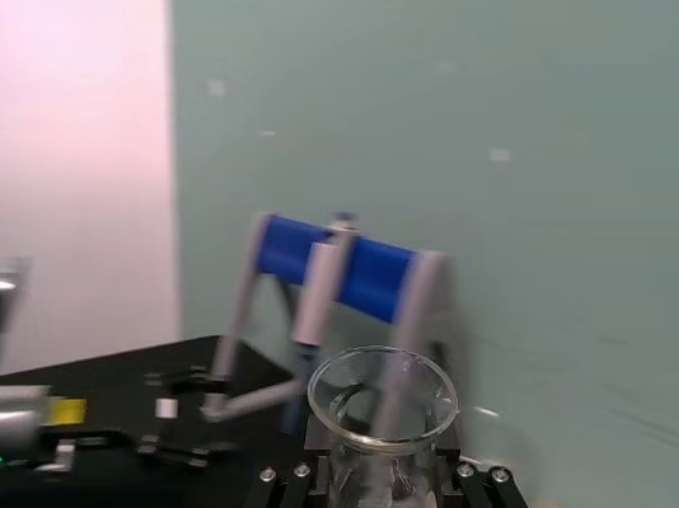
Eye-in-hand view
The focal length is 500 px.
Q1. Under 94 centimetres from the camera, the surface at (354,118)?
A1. yes

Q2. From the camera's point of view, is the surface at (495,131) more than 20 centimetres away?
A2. yes

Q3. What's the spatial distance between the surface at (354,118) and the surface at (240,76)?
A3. 30 centimetres

